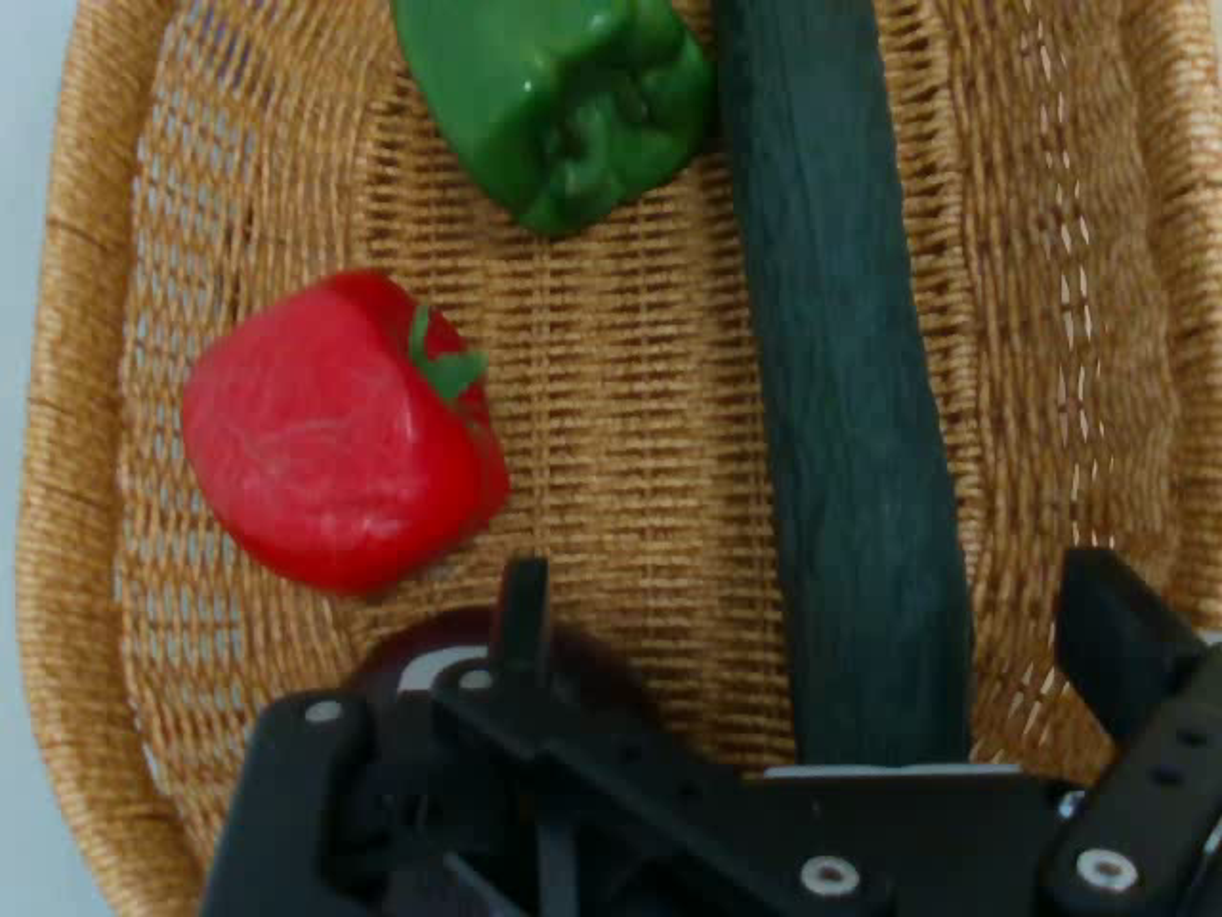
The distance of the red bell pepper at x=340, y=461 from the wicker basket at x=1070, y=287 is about 6.6 in.
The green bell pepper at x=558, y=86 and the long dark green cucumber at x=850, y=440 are 4.4 in apart.
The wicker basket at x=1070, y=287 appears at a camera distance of 10.2 in.
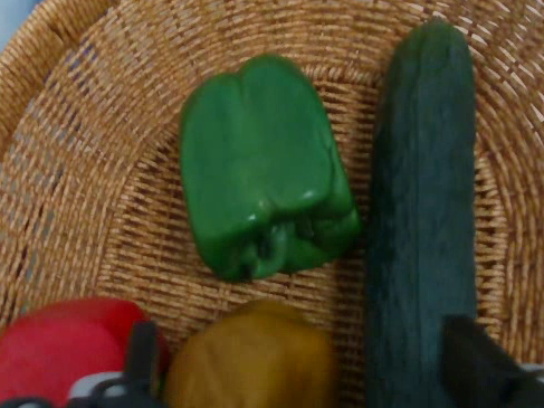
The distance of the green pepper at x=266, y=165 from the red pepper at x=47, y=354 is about 4.1 in.
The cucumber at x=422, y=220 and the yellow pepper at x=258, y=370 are 3.2 in apart.
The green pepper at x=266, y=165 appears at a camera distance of 9.8 in.
